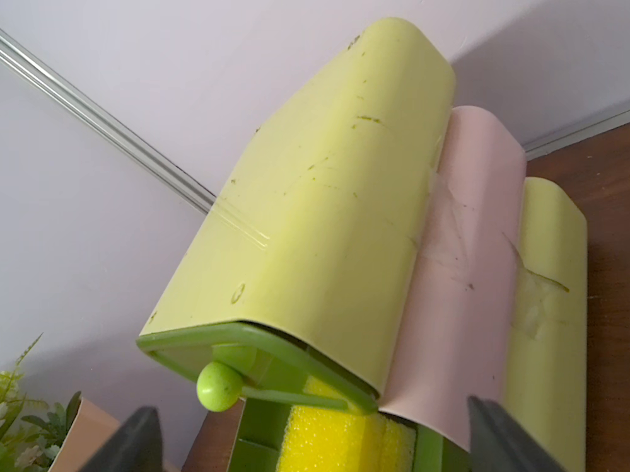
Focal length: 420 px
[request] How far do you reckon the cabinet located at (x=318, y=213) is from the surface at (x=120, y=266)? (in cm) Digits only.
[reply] 63.1
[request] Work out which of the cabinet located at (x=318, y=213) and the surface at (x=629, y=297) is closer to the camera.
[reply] cabinet located at (x=318, y=213)
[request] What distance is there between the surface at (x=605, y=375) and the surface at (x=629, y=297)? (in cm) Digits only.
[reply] 5.6
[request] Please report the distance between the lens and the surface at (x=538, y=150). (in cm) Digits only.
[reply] 45.7
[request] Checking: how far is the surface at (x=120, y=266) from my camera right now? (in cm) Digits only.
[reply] 72.5
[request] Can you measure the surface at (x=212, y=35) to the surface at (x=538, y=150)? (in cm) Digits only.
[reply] 39.2
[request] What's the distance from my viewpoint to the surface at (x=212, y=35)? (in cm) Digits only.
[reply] 49.2
